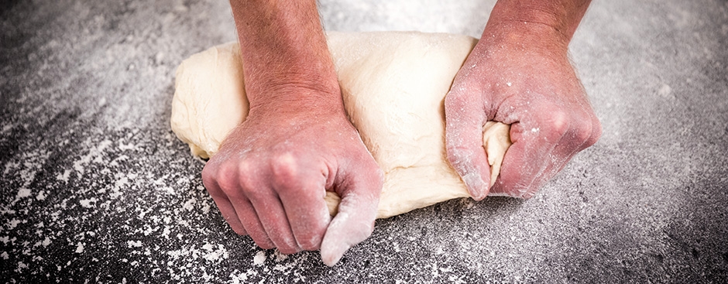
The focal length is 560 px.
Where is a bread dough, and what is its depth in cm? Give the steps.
Pixel: (371, 104)
Edges: (176, 87), (508, 127)
Span in the image = sqrt((508 - 176)^2 + (127 - 87)^2) = 334 px
True span ≈ 21.5 cm
Depth = focal length * true span / span in the image = 560 * 21.5 / 334 = 36.0 cm
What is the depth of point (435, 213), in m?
0.363
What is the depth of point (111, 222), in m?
0.368
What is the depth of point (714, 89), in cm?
44.9
